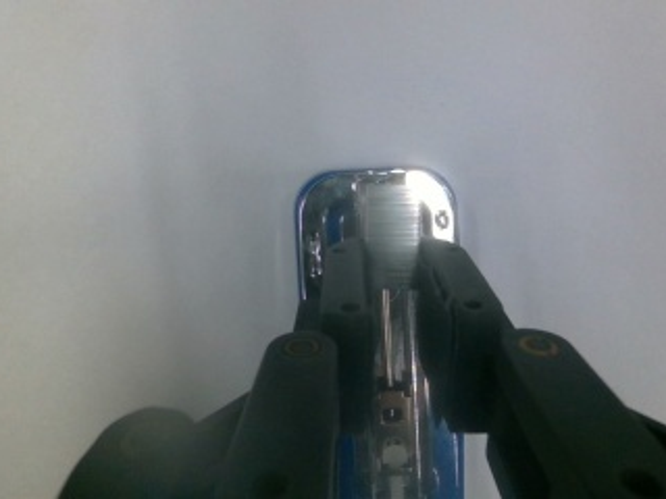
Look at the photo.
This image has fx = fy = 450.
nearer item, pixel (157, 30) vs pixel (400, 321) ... pixel (400, 321)
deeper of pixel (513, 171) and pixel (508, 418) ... pixel (513, 171)
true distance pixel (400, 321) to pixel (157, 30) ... 5.6 inches
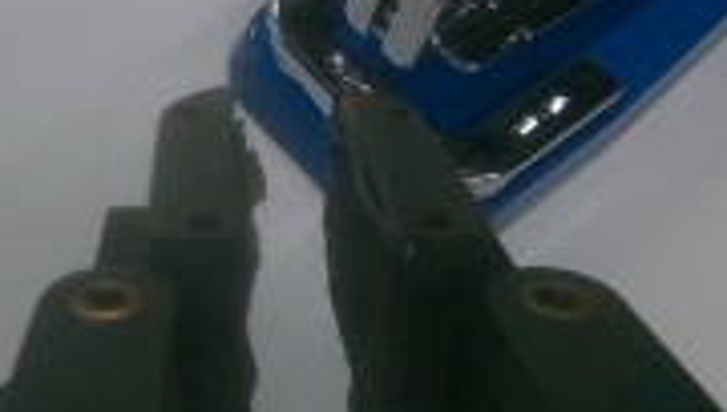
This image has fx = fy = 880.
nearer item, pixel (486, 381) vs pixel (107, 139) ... pixel (486, 381)
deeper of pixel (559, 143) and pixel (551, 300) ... pixel (559, 143)
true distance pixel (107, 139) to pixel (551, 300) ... 3.7 inches
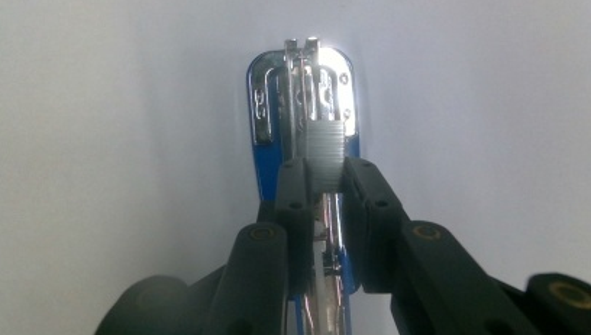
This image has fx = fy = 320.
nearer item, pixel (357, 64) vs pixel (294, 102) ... pixel (294, 102)
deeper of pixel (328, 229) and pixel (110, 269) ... pixel (110, 269)
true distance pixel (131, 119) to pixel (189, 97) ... 1.4 inches
